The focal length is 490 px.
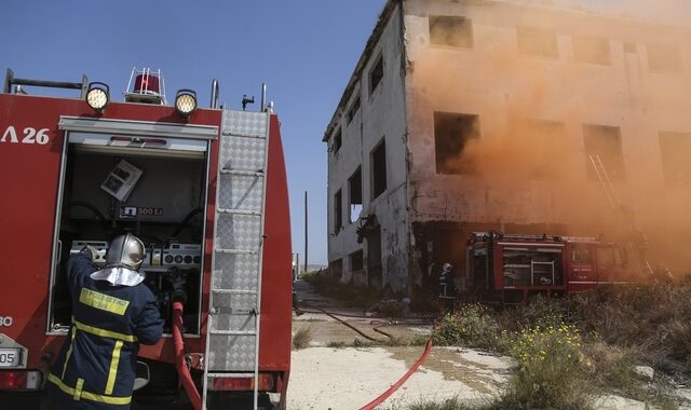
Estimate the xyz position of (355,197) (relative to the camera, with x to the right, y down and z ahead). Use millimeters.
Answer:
(558, -382, 26422)

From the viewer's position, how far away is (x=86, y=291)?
2.81 meters

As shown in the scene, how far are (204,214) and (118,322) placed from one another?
0.98 metres

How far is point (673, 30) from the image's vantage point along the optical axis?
1919 centimetres

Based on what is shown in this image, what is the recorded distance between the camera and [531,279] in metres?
12.7

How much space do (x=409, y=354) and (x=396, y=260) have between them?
8.79 m

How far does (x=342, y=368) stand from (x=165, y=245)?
3.35m

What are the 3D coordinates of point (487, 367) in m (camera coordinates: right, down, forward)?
(1.95, 2.24, 6.68)

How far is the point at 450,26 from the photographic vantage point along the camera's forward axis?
17031 mm

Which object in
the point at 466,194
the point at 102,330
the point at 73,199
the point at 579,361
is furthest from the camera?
the point at 466,194

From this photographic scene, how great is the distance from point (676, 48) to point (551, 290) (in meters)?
13.3

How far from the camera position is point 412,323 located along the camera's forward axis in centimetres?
1184

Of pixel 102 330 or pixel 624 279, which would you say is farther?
pixel 624 279

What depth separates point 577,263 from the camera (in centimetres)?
1288

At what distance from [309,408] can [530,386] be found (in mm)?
2207

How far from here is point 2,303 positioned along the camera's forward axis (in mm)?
3256

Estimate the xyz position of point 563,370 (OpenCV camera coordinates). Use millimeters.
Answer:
(2228, 1697, 4973)

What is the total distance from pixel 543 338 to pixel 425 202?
9340mm

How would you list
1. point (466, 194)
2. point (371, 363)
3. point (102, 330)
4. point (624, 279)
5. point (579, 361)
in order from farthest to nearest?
1. point (466, 194)
2. point (624, 279)
3. point (371, 363)
4. point (579, 361)
5. point (102, 330)

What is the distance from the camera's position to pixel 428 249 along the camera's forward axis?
15.1 metres

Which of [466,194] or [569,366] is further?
[466,194]

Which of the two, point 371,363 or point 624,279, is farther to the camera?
point 624,279

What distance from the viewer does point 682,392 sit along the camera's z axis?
546cm
